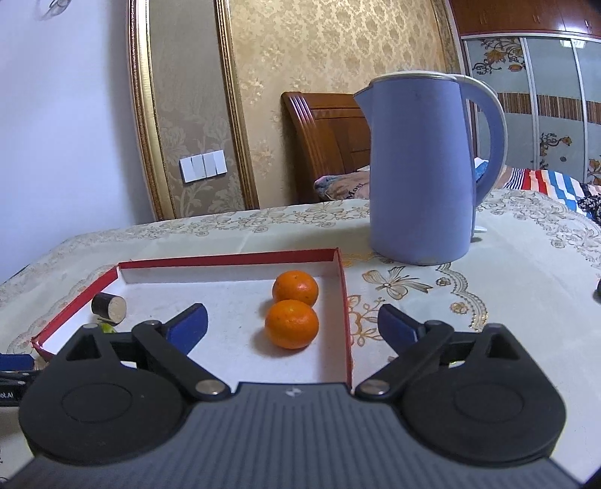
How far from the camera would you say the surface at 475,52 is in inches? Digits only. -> 90.6
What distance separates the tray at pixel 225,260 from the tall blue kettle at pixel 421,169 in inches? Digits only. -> 10.1
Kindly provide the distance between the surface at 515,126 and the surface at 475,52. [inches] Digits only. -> 41.2
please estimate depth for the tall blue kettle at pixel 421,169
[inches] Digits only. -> 11.5
